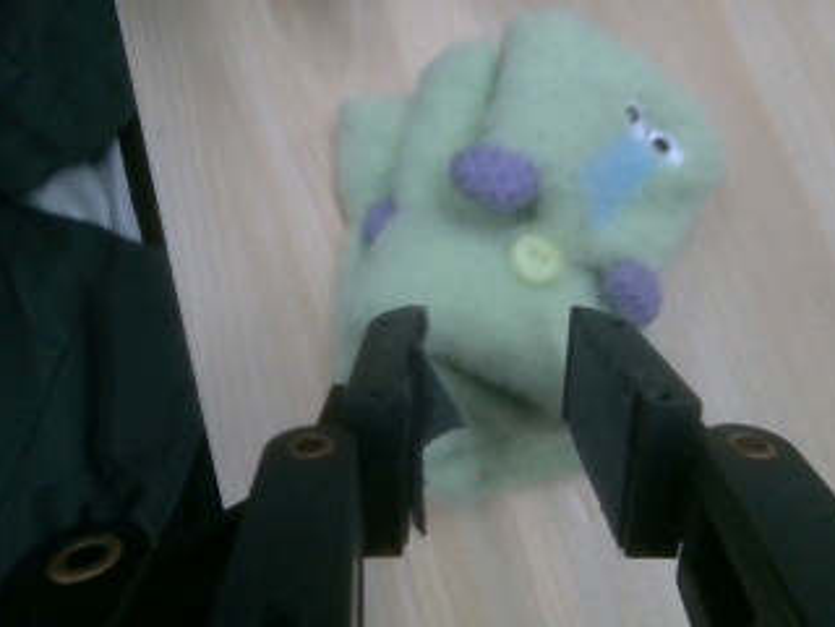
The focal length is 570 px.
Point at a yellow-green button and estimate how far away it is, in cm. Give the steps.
Pixel: (538, 257)
Endpoints: (525, 235), (548, 282)
Span in the image = √((548 − 525)² + (282 − 235)²) = 52 px
Actual span ≈ 1.3 cm
Depth = focal length × actual span ÷ span in the image = 570 × 1.3 ÷ 52 = 14.2 cm
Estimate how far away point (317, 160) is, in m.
0.174
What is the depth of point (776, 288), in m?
0.165
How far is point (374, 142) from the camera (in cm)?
16.0
